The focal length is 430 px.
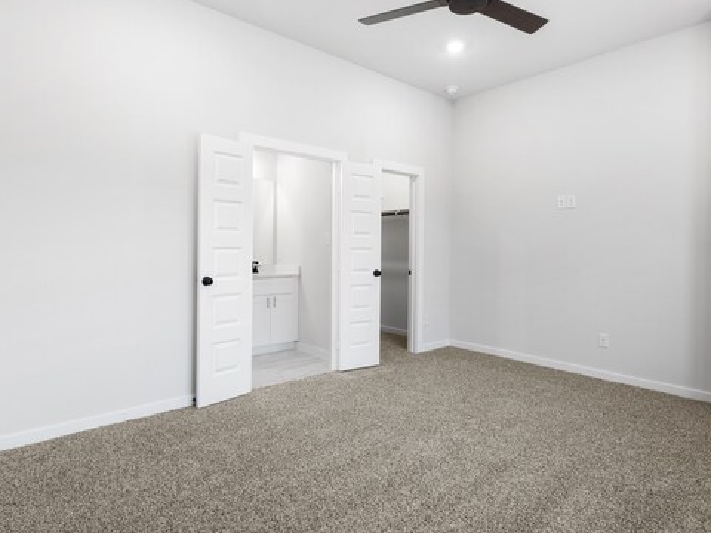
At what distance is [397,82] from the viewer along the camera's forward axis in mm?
4569

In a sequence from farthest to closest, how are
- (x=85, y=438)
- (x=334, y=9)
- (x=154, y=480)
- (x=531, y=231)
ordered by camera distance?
1. (x=531, y=231)
2. (x=334, y=9)
3. (x=85, y=438)
4. (x=154, y=480)

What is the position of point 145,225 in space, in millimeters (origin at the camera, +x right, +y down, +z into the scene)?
(-1448, -288, 3045)

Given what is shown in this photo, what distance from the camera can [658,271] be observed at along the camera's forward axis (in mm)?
3541

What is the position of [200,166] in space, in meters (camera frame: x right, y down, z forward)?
(-1.12, -0.73, 3.16)

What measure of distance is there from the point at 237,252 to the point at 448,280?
2706 mm

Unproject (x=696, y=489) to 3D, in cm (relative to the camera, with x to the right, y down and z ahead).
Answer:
(167, 109, 207)

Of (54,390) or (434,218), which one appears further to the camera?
(434,218)

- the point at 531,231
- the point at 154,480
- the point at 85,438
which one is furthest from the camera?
the point at 531,231

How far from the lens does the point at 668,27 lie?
3306mm

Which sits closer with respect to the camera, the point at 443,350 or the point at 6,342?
the point at 6,342

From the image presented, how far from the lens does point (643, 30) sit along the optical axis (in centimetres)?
336

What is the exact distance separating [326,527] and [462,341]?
3517 mm

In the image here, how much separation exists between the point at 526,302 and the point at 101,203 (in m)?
3.88

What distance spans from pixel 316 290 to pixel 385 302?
66.8 inches

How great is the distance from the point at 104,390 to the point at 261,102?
244 cm

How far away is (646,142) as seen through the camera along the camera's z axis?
357 cm

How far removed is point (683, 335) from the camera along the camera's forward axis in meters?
3.41

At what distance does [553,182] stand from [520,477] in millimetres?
3011

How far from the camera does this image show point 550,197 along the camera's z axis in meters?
4.25

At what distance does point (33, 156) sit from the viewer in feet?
8.65

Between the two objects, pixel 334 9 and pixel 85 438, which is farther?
pixel 334 9

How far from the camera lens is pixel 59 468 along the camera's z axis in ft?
7.79
